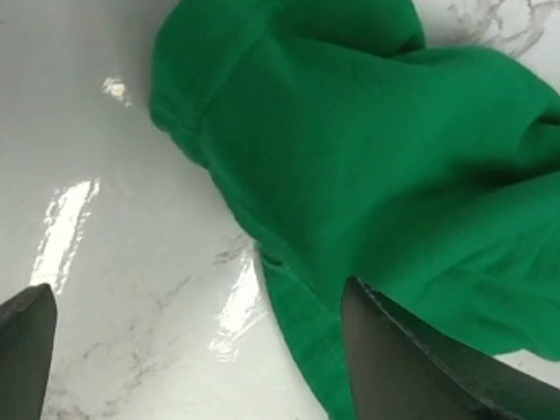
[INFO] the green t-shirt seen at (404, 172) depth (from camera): 19.6 cm
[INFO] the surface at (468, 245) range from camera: 21.2 cm
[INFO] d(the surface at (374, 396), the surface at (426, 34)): 14.4 cm
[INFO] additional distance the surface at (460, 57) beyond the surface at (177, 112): 3.3 cm
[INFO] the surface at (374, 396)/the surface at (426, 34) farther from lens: The surface at (426, 34)
